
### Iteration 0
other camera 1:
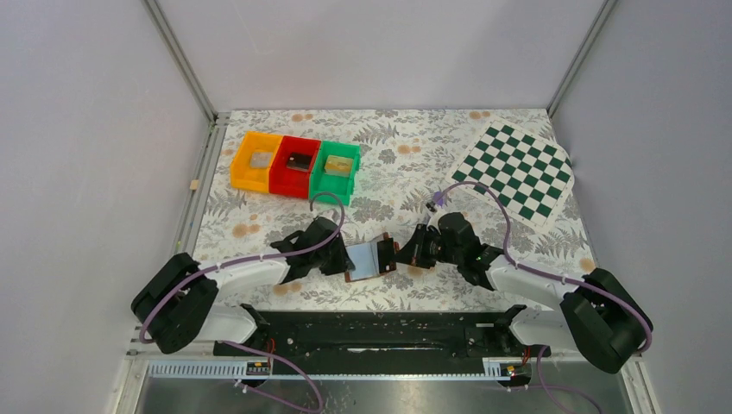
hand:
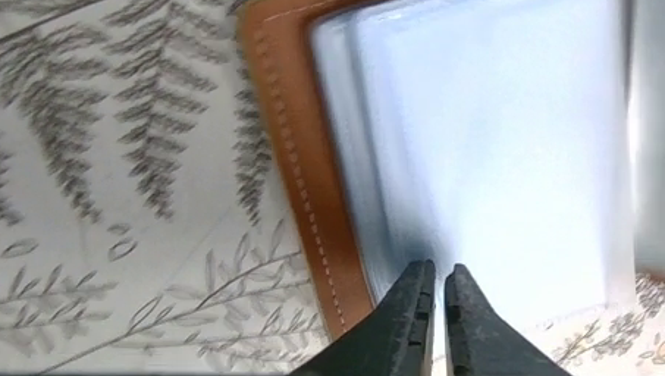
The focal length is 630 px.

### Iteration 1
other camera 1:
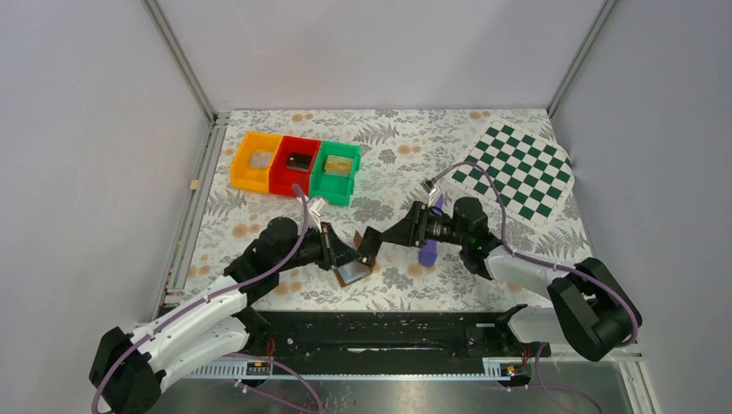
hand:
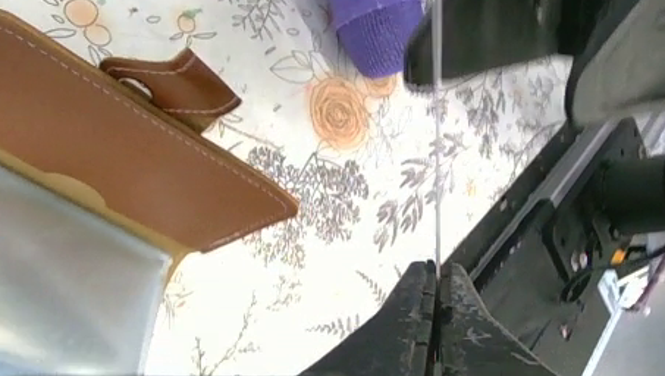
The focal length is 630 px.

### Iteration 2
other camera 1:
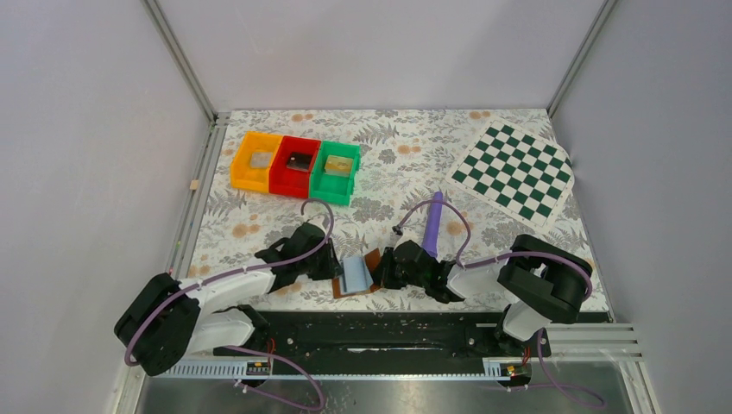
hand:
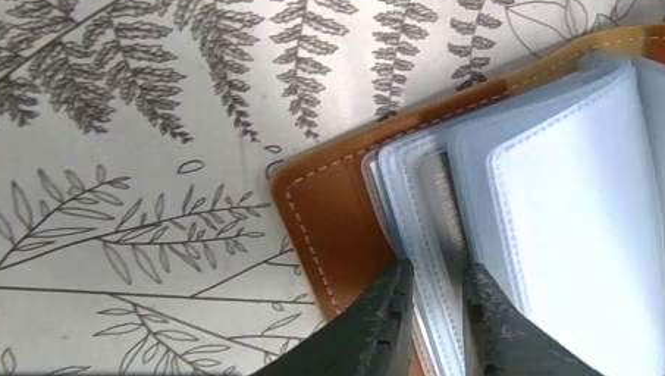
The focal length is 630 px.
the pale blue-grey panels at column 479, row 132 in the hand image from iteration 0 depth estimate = 13.5 cm
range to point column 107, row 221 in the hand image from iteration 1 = 25.1 cm
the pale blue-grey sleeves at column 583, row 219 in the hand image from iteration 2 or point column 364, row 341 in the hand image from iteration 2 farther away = the pale blue-grey sleeves at column 583, row 219 in the hand image from iteration 2
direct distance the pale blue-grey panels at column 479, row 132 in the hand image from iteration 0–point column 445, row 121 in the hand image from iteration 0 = 0.9 cm
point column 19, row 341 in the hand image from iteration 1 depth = 23.3 cm
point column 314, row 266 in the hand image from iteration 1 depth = 31.4 cm
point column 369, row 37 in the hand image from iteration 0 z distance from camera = 12.2 cm
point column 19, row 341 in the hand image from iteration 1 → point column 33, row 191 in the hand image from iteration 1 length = 5.1 cm
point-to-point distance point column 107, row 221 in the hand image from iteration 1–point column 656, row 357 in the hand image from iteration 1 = 48.9 cm
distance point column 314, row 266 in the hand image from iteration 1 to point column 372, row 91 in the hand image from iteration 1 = 10.6 cm
